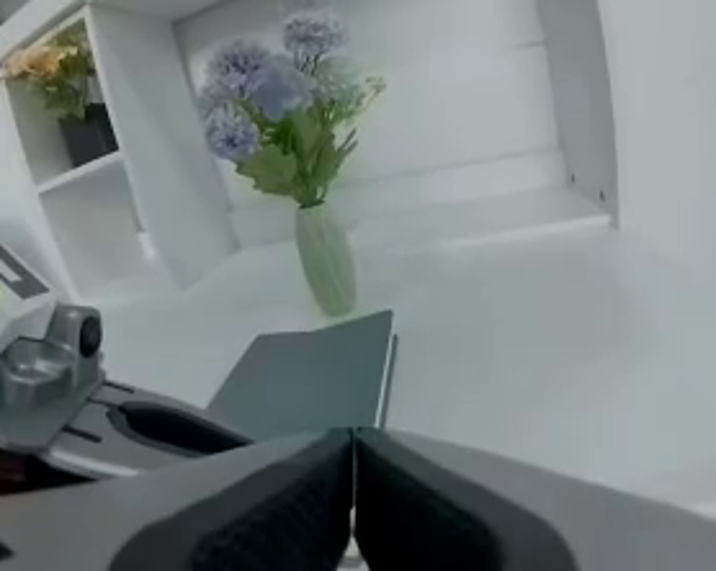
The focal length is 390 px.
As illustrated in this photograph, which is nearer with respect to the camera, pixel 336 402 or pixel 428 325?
pixel 336 402

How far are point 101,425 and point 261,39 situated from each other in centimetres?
73.9

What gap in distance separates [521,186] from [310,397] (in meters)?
0.570

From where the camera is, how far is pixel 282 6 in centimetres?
61.0

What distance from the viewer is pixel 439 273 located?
47.7 centimetres

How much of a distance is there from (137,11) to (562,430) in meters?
0.838

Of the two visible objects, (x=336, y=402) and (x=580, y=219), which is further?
(x=580, y=219)

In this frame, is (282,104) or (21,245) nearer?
(282,104)

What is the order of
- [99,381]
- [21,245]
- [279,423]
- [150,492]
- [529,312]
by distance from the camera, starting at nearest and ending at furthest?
[150,492]
[99,381]
[279,423]
[529,312]
[21,245]

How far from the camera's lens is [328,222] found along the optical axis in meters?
0.400

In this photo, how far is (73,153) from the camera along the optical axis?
65.0 cm

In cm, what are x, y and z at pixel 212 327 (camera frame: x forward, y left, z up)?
(48.5, 18.6, -5.7)

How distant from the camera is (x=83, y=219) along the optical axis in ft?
2.370

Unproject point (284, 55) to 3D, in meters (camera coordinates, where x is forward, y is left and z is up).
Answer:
(0.285, 0.061, 0.189)

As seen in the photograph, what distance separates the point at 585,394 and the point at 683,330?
0.118 metres

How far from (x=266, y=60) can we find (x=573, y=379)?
0.344 meters

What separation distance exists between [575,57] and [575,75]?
27 millimetres

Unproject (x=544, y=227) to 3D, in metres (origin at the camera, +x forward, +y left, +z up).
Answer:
(0.508, -0.260, 0.077)

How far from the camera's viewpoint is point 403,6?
0.581m

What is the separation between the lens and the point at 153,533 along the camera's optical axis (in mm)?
53

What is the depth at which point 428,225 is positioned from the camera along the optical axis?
62.5 cm

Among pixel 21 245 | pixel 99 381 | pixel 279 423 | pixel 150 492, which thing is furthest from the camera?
pixel 21 245

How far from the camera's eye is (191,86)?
70.0 centimetres
